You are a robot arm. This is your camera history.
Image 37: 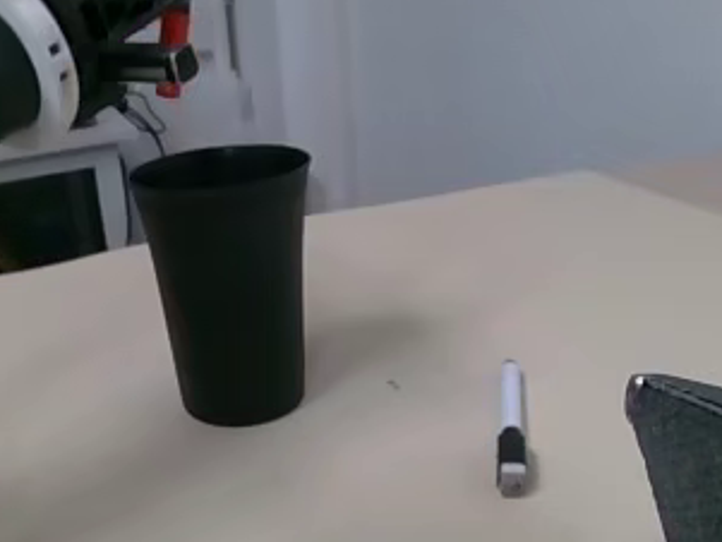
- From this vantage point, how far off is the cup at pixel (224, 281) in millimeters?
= 385
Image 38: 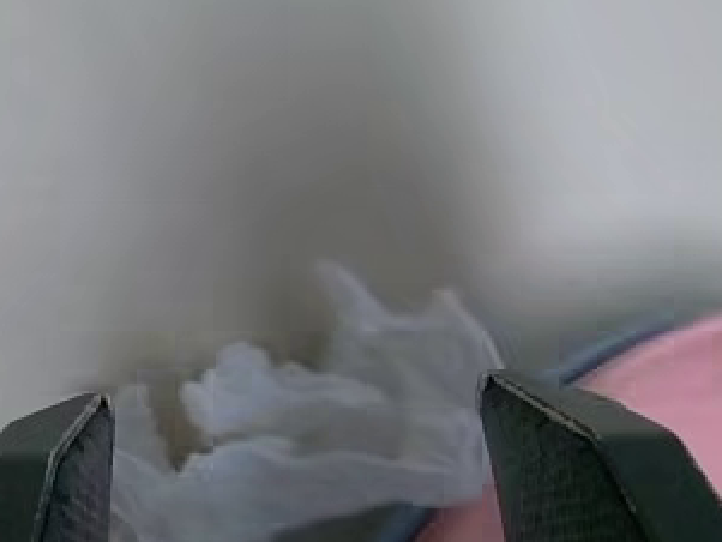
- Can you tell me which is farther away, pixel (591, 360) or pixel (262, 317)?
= pixel (591, 360)
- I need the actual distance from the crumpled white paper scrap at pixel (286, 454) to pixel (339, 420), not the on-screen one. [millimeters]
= 10
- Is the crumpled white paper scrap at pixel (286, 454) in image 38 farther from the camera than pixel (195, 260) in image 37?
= No.
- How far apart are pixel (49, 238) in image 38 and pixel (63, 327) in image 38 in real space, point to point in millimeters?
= 12
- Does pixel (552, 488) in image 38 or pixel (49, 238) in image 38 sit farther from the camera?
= pixel (49, 238) in image 38
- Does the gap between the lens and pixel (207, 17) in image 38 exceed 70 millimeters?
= Yes.
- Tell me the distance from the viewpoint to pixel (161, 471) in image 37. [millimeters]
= 377
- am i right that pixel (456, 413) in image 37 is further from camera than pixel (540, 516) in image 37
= Yes.
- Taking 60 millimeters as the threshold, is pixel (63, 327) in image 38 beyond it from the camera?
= Yes.
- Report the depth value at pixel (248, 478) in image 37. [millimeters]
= 369
